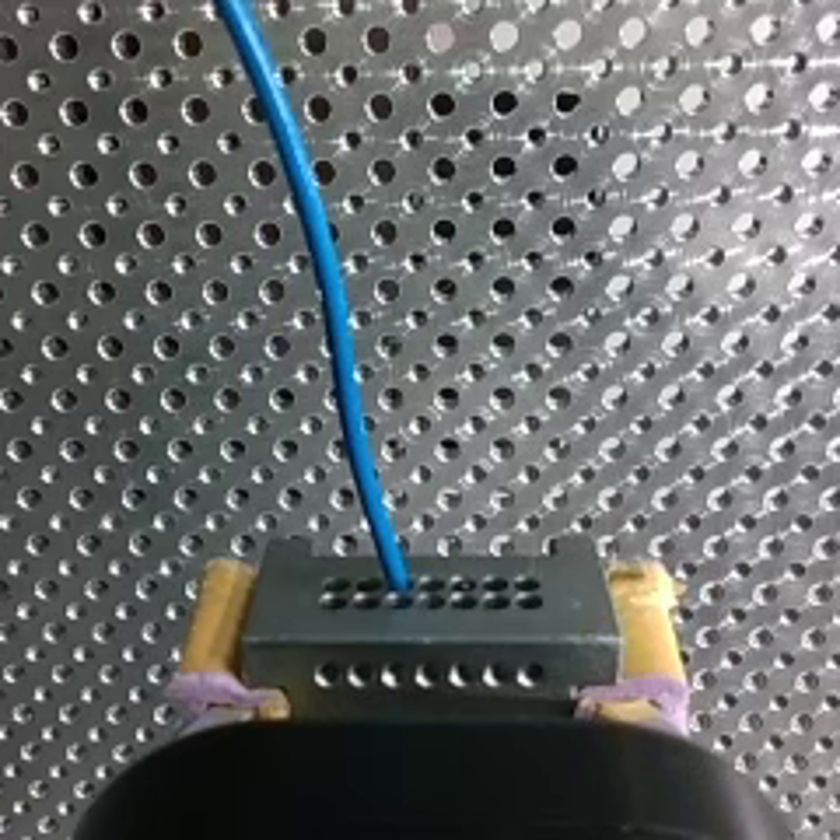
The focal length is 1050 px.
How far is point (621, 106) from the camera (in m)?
0.337
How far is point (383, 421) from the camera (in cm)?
38.3
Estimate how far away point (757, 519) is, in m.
0.391
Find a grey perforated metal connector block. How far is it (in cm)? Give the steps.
Position in the image: (484, 642)
Edge pixels: (246, 628), (617, 628)
Apparent size = 617 - 246 = 371 px
Physical size ≈ 3.9 cm
Distance = focal length × physical size / apparent size = 1050 × 3.9 / 371 = 11.0 cm
